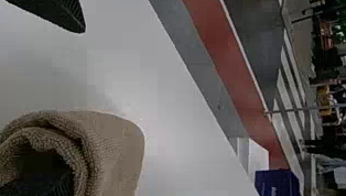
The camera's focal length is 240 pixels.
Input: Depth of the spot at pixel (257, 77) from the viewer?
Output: 350.1 centimetres.
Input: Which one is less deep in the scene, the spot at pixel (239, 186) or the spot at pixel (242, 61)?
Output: The spot at pixel (239, 186).
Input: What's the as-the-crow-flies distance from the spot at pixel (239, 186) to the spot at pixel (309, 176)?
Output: 586.8 centimetres.
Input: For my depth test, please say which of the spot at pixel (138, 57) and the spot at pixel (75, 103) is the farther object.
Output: The spot at pixel (138, 57).
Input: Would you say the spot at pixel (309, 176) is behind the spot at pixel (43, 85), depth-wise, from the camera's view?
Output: Yes.
